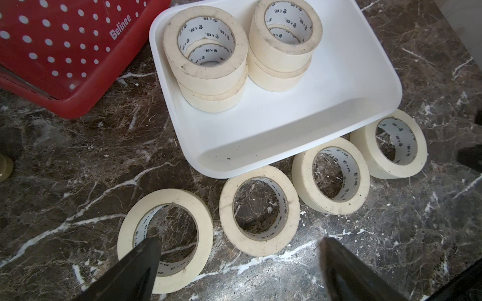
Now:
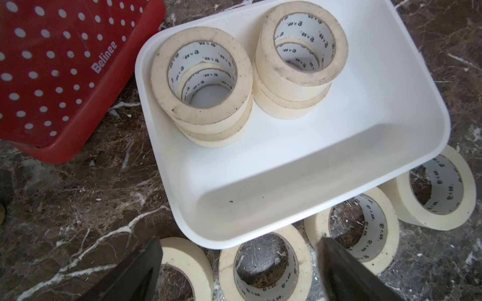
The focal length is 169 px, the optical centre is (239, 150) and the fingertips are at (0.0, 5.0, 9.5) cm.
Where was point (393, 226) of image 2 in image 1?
[365, 173]
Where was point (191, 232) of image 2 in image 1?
[200, 165]
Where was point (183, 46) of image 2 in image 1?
[190, 19]
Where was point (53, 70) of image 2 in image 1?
[80, 27]
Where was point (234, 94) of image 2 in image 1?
[233, 58]
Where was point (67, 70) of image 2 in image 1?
[91, 30]
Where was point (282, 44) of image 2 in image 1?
[271, 29]
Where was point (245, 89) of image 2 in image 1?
[242, 54]
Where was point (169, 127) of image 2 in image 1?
[176, 89]
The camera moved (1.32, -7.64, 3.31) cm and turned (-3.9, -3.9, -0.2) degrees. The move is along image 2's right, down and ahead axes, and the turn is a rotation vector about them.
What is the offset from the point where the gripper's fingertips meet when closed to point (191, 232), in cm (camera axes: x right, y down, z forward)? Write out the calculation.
Match in image 1: (200, 165)
Lens distortion: small
With the camera's turn undone = (200, 165) rotated by (3.9, 3.9, 0.2) degrees = (212, 153)
Disparity in y = 153 - 232 = -79 px
Pixels from centre = 153 - 150 = 3 px
Depth = (focal length * move down - pixels from centre * move ahead) / disparity = (169 * (-7.64) - 3 * 3.31) / (-79) = (-1291.16 - 9.93) / (-79) = -1301.09 / (-79) = 16.5 cm
Right of the camera: about -4.6 cm
Down from the camera: about 7.5 cm
Offset = (right, down, depth) - fingertips = (-4.6, 7.5, 16.5) - (0.0, 5.0, 9.5) = (-4.6, 2.5, 7.0) cm
Is that point where the fingertips would close? no
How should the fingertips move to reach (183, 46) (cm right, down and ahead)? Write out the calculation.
Match in image 1: (190, 19)
Lens distortion: small, but non-square pixels can throw off triangulation
Depth by eye: about 19.9 cm
Right of the camera: about -6.5 cm
Down from the camera: about -11.4 cm
Offset = (right, down, depth) - fingertips = (-6.5, -11.4, 19.9) - (0.0, 5.0, 9.5) = (-6.5, -16.4, 10.4) cm
Is that point where the fingertips would close? no
